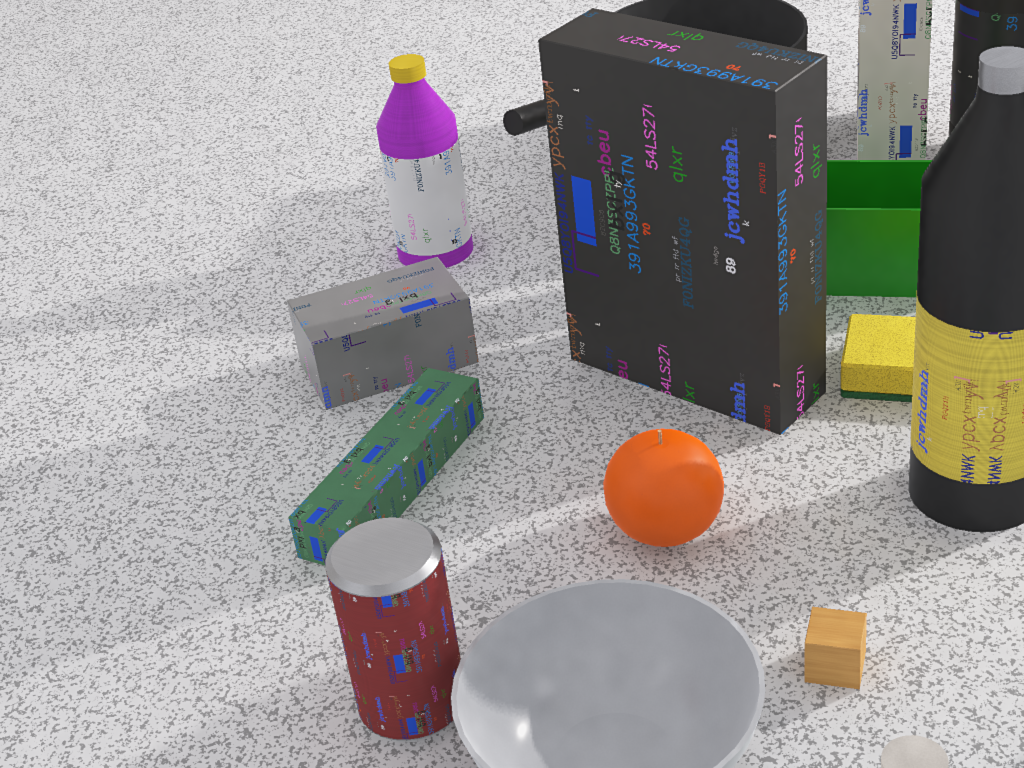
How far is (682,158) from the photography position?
1.07 meters

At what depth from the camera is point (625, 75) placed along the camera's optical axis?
1065mm

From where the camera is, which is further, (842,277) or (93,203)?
(93,203)

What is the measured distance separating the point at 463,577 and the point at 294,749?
0.17 meters

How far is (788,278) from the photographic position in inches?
42.46

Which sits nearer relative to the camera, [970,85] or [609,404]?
[609,404]

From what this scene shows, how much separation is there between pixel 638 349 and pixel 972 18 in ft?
1.44

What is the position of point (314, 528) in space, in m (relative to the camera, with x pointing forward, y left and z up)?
(1.059, 0.131, -0.096)

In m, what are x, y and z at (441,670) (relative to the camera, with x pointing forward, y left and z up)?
(0.915, 0.041, -0.165)

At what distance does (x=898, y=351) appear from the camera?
1159 mm

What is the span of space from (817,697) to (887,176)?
0.53 meters

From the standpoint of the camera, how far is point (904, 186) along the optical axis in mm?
1308

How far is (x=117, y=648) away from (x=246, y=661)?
91 mm

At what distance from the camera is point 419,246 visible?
1.38 meters

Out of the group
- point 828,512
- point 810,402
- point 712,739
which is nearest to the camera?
point 712,739

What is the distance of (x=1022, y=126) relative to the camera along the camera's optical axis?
0.90 m

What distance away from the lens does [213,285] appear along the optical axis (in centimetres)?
141.1
